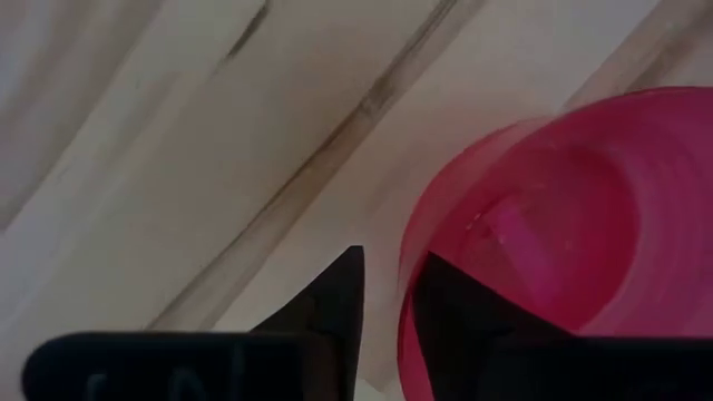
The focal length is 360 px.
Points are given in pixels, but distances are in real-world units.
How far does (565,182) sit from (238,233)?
0.381ft

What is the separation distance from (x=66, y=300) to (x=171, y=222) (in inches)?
1.99

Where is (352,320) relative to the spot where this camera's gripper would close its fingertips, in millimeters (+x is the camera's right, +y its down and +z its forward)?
(-11, 4, -37)

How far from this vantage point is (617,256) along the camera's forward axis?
13.2 cm

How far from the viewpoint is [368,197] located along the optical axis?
0.437 ft

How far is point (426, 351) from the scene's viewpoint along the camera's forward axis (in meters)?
0.088

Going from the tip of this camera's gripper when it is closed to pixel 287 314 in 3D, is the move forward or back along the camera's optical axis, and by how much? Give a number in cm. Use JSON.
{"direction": "back", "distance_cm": 4.5}

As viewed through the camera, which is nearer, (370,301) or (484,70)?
(484,70)

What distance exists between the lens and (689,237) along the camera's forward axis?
0.413 ft

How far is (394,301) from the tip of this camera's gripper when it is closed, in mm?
40

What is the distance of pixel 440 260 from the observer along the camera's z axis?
0.092 m

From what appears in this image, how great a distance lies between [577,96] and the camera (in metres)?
0.127

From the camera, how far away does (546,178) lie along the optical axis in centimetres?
12.1

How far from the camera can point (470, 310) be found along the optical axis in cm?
6.6

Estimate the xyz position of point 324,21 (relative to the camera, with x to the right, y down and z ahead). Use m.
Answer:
(-0.011, -0.059, 0.115)

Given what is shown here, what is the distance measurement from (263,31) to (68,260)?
0.106 meters

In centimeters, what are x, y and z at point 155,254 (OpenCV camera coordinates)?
(-7.4, 1.8, 13.1)

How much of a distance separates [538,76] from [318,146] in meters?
0.080

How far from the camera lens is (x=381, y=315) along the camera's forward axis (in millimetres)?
148

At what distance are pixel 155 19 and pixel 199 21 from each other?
1.3cm

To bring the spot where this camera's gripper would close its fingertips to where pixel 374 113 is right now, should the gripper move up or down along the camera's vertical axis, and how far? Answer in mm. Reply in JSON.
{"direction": "up", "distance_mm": 50}

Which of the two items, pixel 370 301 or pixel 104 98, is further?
pixel 370 301

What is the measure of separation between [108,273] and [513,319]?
13.7cm

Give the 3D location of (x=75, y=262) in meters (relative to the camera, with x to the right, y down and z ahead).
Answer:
(-0.102, 0.021, 0.128)
